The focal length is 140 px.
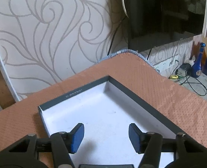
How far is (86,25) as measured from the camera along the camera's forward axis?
1.547 feet

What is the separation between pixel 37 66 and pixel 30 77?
46 millimetres

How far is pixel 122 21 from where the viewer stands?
0.519 m

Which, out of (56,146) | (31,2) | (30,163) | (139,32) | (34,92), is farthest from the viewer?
(139,32)

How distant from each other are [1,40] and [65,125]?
0.322 meters

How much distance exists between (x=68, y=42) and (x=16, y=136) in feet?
1.138

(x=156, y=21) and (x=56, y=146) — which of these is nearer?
(x=56, y=146)

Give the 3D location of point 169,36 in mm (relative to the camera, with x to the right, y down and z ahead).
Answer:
(352, -260, 664)

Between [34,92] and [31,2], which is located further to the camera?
[34,92]

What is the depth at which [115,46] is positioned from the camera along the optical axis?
1.870ft

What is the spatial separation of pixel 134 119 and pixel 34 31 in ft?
1.245

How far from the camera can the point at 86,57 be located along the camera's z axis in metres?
0.536

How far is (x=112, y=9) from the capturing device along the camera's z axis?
1.631 ft

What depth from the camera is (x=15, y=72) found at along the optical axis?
1.286 ft

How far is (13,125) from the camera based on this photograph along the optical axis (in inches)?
10.39

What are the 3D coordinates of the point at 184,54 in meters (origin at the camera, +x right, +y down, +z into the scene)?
(0.724, -0.278, 1.079)

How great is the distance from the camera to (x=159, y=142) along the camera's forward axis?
84 millimetres
